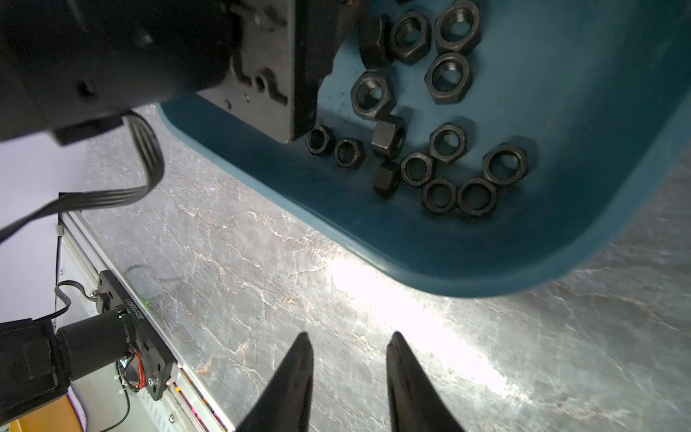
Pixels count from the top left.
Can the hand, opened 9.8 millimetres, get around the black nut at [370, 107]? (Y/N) N
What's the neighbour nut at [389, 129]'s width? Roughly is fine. 19 millimetres
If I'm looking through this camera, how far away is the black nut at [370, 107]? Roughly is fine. 149 millimetres
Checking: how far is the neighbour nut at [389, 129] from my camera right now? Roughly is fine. 129 millimetres
